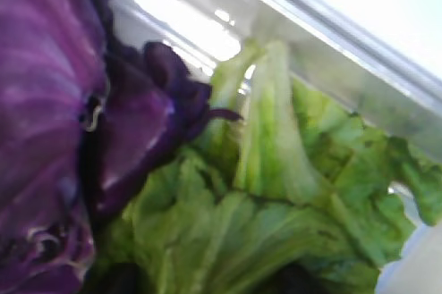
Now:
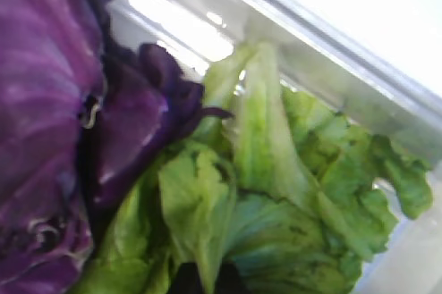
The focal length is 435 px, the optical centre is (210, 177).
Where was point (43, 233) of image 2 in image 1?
[43, 242]
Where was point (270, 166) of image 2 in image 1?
[279, 170]
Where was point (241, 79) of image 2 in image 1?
[248, 77]
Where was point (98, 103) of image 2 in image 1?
[101, 104]
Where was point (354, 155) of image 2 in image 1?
[370, 157]
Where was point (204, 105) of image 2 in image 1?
[212, 107]
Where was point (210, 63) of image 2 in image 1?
[218, 63]
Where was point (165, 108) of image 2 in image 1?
[171, 110]
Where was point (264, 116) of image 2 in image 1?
[272, 119]
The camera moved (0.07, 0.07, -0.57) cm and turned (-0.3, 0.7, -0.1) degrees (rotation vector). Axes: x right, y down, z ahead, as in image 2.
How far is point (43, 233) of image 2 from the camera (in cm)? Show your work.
In image 1: (43, 242)
Lens distortion: small
Without the rotation = (43, 242) rotated by (0.3, -0.7, 0.1) degrees = (37, 240)
Disparity in y = 240 - 233 = 7 px, too small to triangulate
Estimated depth ≈ 10.6 cm
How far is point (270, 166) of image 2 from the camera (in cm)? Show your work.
In image 1: (279, 170)
Lens distortion: small
Without the rotation = (279, 170) rotated by (0.3, -0.7, 0.1) degrees = (274, 168)
Disparity in x = 274 - 270 = 4 px, too small to triangulate
Estimated depth ≈ 11.6 cm
